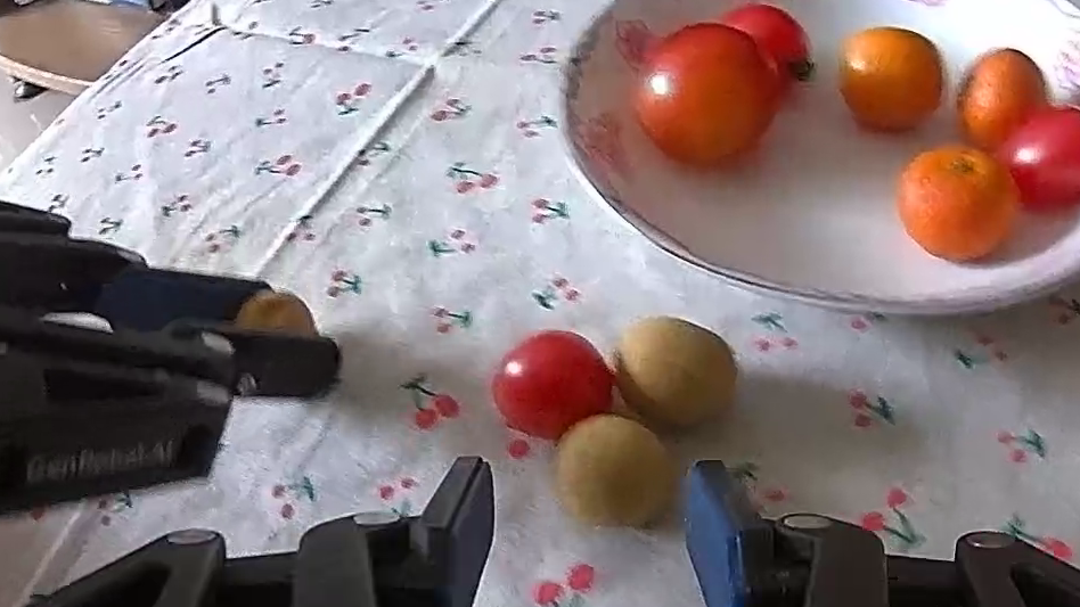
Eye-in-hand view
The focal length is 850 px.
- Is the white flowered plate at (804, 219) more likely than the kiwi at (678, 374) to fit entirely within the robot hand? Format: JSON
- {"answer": "no"}
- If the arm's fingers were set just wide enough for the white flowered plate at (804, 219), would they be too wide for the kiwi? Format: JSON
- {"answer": "yes"}
